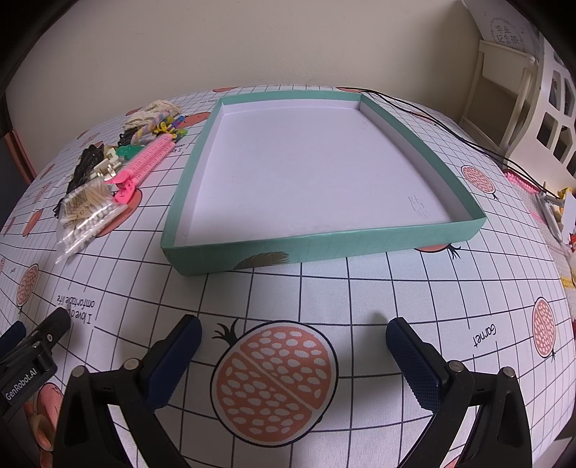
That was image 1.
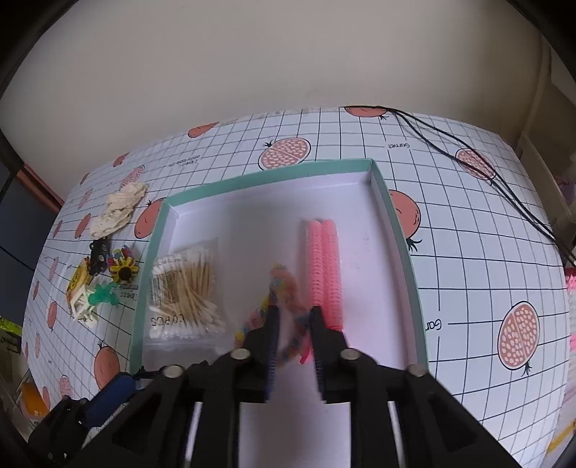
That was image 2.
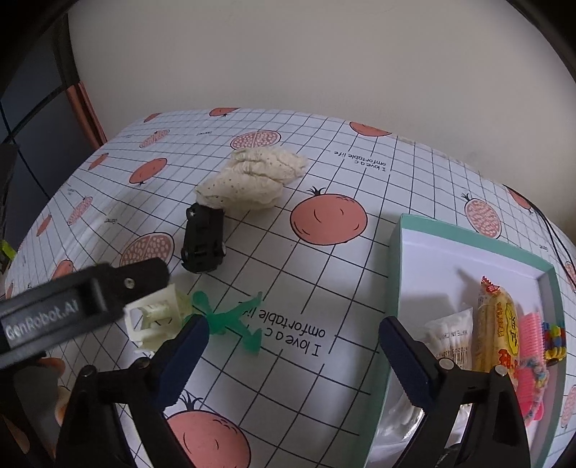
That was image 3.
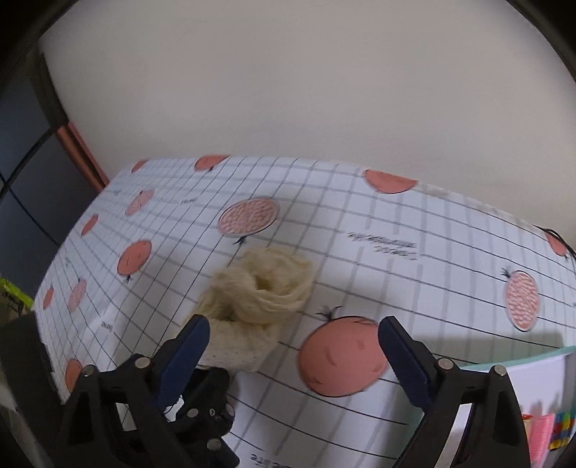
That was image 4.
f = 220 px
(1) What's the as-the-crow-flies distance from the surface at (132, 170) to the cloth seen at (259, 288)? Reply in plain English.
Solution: Looks like 22.0 in.
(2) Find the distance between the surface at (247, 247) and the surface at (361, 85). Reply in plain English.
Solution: Looks like 9.1 in.
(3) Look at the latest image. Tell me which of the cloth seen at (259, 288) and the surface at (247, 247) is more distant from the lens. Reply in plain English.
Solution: Looks like the surface at (247, 247).
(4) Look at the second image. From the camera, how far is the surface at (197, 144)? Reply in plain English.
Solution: Close to 12.6 in.
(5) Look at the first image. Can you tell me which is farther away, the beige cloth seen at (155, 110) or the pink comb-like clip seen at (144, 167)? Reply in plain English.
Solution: The beige cloth, by depth.
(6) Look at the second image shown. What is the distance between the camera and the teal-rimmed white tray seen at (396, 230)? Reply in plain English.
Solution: Approximately 6.1 in.
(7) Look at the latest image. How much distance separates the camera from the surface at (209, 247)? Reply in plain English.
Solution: About 9.1 in from the camera.
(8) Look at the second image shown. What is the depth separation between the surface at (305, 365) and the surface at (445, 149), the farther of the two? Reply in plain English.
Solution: By about 2.7 in.
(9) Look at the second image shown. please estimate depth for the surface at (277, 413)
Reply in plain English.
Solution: It's 5.2 in away.
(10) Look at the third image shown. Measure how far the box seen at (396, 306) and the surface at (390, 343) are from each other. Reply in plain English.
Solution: Approximately 1.3 in.
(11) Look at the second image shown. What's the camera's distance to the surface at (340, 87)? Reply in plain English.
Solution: It's about 11.3 in away.
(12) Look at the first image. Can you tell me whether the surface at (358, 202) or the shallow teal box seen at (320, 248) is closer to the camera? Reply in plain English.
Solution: The shallow teal box seen at (320, 248), it seems.
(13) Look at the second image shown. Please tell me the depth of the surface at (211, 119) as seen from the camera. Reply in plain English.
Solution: 13.9 in, roughly.
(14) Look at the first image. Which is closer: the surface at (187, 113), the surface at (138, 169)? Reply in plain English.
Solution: Should be the surface at (138, 169).
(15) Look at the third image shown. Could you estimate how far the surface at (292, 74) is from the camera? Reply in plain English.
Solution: Somewhere near 11.6 in.
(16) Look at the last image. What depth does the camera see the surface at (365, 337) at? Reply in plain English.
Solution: Estimated at 6.0 in.
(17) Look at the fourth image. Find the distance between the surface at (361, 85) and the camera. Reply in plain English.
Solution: That's 7.7 in.
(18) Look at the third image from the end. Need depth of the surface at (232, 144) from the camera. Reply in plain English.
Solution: About 11.5 in from the camera.
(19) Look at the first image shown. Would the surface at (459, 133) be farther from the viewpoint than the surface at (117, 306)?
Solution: Yes.
